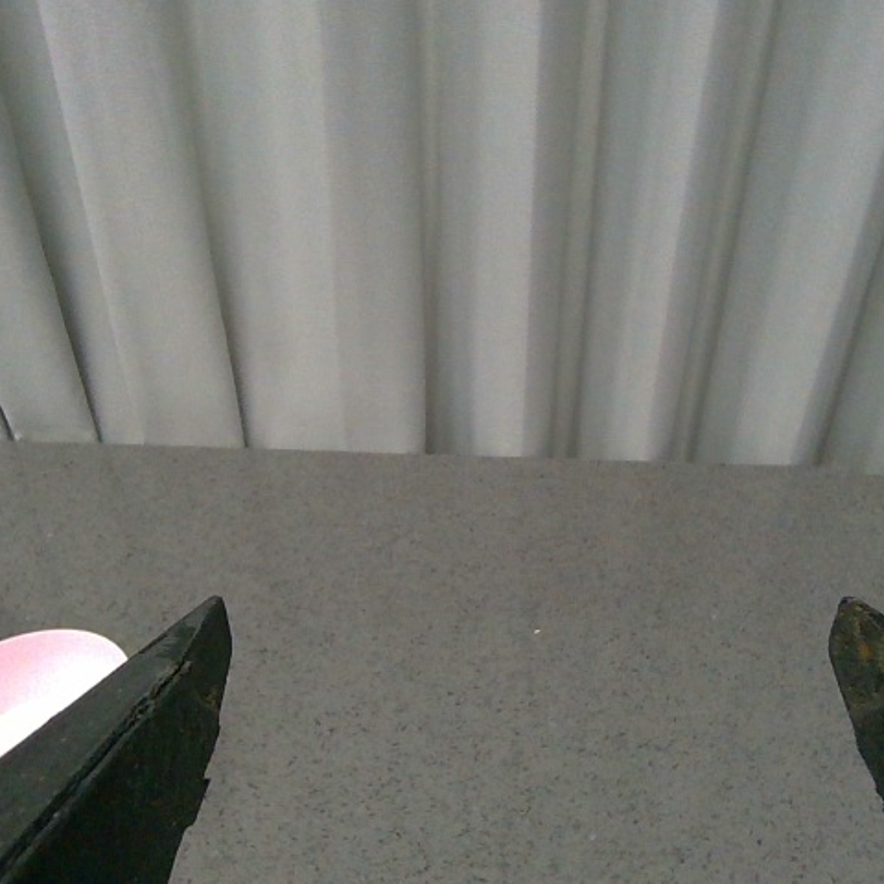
How much do the fingers need to go left or right to get in line with the bowl at (6, 689)? I need it in cm. Just the number. Positive means right.
-26.9
What's the remaining forward stroke to the bowl at (6, 689)? I need it in cm. Just the number.
21.8
What vertical correction in the tool frame aligns the tool tip with the bowl at (6, 689)? I need it in cm. Just the number. Use signs: + is down.
+26.1
